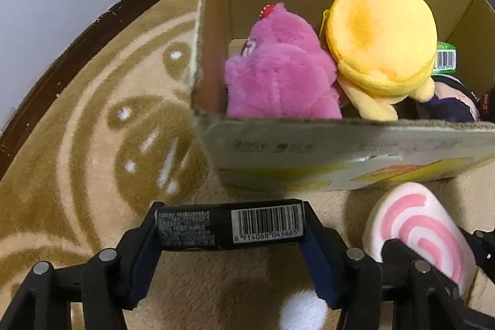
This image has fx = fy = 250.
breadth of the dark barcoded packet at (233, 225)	2 centimetres
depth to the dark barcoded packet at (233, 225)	10 centimetres
